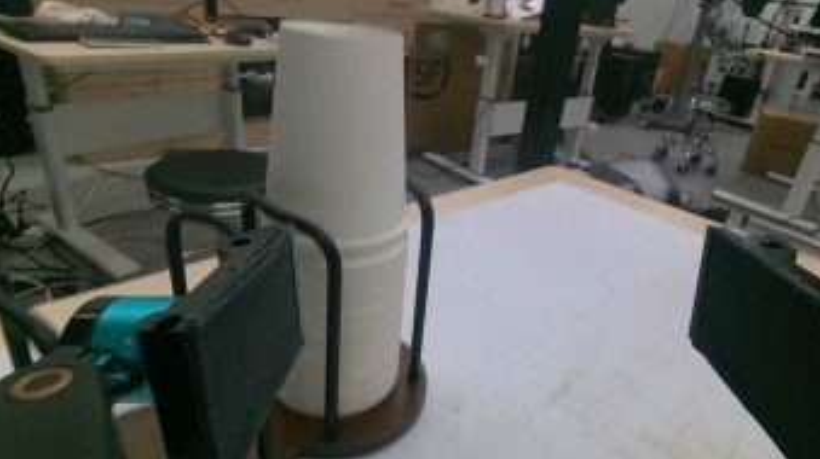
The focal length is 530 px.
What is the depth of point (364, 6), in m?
2.69
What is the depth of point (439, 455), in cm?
28.6
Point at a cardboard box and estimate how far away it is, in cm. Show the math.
Position in the image: (787, 129)
Opposite edges: (770, 171), (791, 111)
Span in pixels = sqrt((791 - 770)^2 + (171 - 111)^2) = 64 px
True span ≈ 34.2 cm
Distance = focal length * true span / span in pixels = 530 * 34.2 / 64 = 283.2 cm
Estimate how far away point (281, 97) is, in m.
0.23
